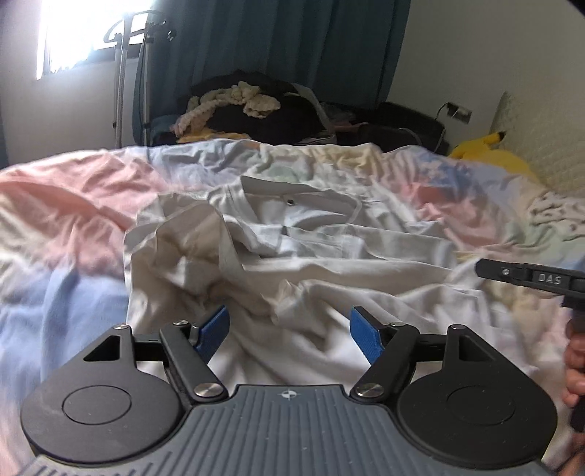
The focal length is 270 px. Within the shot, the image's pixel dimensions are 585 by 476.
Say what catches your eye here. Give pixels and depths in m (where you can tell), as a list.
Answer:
- rumpled pastel duvet [73, 220]: 0.267 m
- metal stand [121, 73]: 0.839 m
- white garment [293, 249]
- metal button [291, 201]: 0.408 m
- yellow plush toy [490, 150]: 0.817 m
- cream knit [249, 103]: 1.133 m

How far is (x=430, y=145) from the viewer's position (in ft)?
4.28

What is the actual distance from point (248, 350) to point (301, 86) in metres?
1.42

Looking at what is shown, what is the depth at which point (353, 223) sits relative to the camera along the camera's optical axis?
1.212 ft

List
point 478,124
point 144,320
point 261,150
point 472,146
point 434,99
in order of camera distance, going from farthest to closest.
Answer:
point 434,99, point 478,124, point 472,146, point 261,150, point 144,320

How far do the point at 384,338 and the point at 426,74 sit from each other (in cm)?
198.3

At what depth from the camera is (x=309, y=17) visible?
3.950 ft

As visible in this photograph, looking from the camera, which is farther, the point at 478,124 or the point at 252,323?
the point at 478,124

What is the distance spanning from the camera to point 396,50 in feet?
5.03

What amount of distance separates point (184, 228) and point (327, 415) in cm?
18.8

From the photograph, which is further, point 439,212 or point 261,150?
point 261,150

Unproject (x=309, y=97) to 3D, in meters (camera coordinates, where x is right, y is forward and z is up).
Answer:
(0.097, 1.239, 0.746)

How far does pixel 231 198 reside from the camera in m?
0.35

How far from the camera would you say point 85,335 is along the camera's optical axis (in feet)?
0.53

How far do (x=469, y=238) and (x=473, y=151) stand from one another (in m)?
0.68

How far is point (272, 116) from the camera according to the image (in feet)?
3.66

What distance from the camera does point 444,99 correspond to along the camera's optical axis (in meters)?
1.35

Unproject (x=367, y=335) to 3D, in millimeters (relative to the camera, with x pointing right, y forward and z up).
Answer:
(34, 112, -39)
